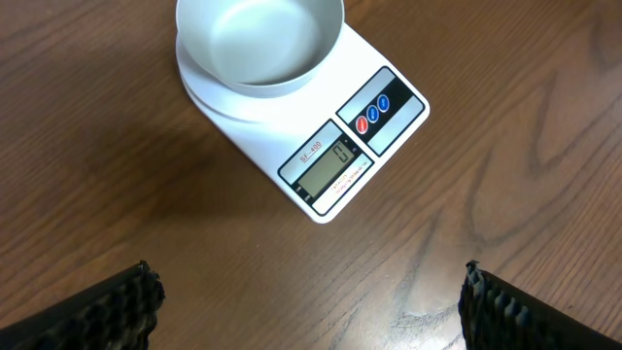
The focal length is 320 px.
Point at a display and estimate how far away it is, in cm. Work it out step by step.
Pixel: (337, 157)
Opposite edges: (305, 189), (347, 147)
Size in pixels = √((347 - 305)² + (189 - 147)²) = 59 px
Real size ≈ 5.2 cm
Distance from the camera = focal length × real size / size in pixels = 320 × 5.2 / 59 = 28.2 cm
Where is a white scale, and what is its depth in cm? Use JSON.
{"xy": [321, 135], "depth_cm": 27.3}
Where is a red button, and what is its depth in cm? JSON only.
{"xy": [362, 121], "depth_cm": 28.0}
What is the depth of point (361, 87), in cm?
28.3
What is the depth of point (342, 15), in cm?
22.4
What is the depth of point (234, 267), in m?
0.27
